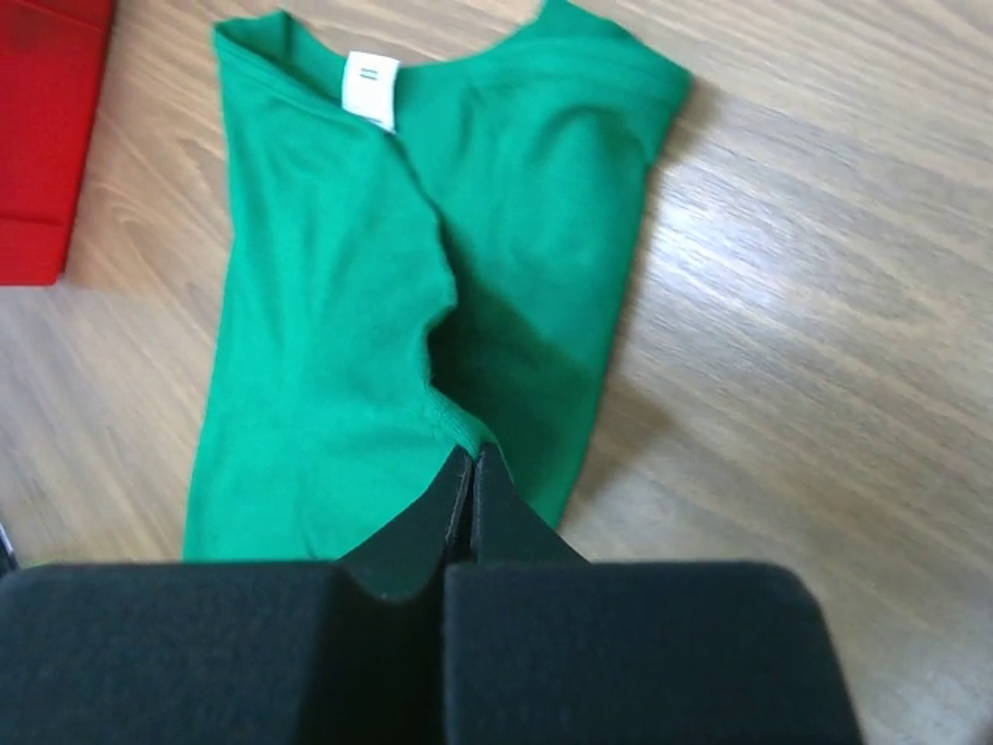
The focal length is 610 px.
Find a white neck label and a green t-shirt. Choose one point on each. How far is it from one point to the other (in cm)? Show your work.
White neck label: pixel (370, 73), depth ~ 24.9 cm
Green t-shirt: pixel (425, 286), depth ~ 23.4 cm
Offset in the image plane ~ 9.3 cm
Depth offset = 24.9 - 23.4 = 1.5 cm
Distance = sqrt(offset in the image plane**2 + depth offset**2) = sqrt(9.3**2 + 1.5**2) = 9.4 cm
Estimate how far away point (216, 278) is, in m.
0.350
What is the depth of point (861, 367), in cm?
16.3
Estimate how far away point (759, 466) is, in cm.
18.0
